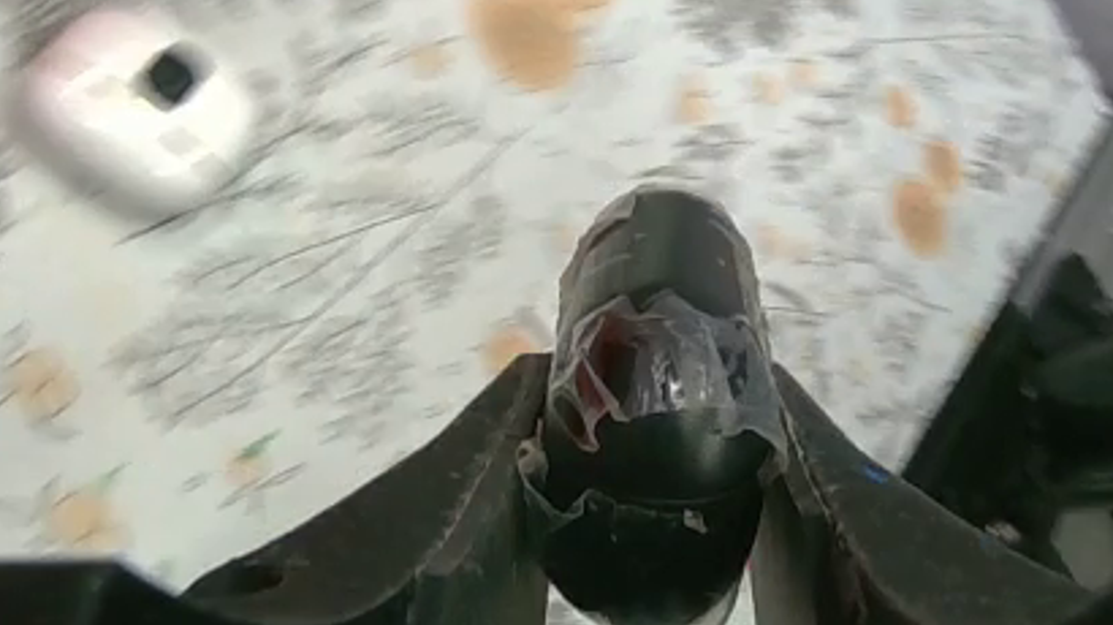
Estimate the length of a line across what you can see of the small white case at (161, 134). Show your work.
Actual size ≈ 5.4 cm
Edge pixels: (59, 32), (217, 190)
Apparent size = √((217 - 59)² + (190 - 32)²) = 223 px
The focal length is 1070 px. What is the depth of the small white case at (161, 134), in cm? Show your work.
Distance = focal length × actual size / apparent size = 1070 × 5.4 / 223 = 25.9 cm
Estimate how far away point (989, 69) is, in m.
0.587
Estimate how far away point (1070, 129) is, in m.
0.632
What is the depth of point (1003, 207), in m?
0.559
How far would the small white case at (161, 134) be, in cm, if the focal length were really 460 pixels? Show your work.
Distance = focal length × actual size / apparent size = 460 × 5.4 / 223 = 11.1 cm
